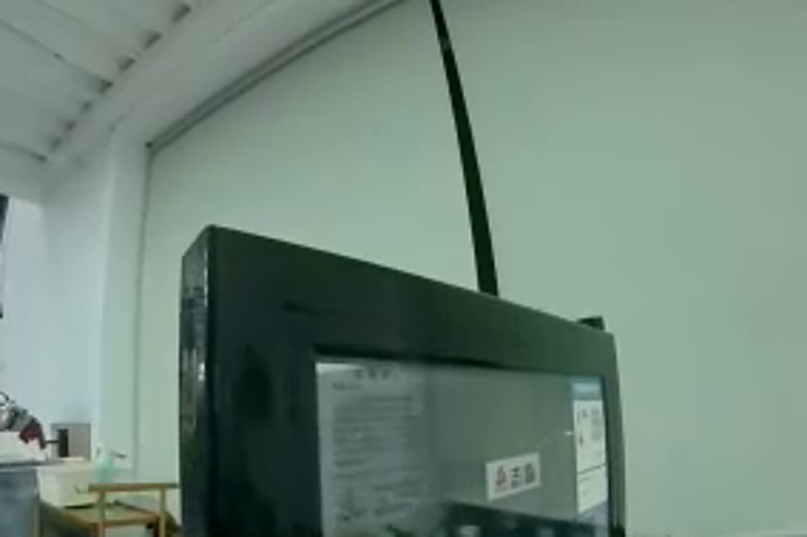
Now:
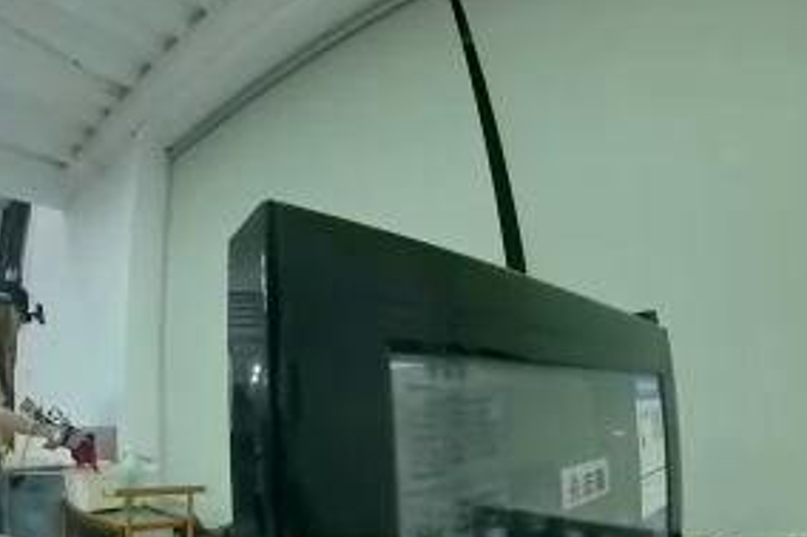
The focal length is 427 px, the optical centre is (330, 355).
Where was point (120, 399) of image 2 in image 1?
[94, 395]
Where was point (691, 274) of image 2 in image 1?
[657, 280]
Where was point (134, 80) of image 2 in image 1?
[116, 75]
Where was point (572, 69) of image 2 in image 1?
[547, 78]
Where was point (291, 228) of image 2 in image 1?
[230, 250]
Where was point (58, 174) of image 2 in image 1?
[37, 167]
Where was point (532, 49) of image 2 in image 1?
[509, 57]
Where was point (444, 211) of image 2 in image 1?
[417, 213]
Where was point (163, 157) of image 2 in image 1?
[142, 153]
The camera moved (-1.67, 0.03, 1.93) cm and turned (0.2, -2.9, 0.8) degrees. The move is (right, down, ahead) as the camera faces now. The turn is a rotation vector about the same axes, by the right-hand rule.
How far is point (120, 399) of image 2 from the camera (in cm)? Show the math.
In image 1: (94, 395)
Lens distortion: too large to triangulate
Depth ≈ 196.8 cm
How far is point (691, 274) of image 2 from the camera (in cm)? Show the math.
In image 1: (657, 280)
Lens distortion: too large to triangulate
Depth ≈ 83.3 cm
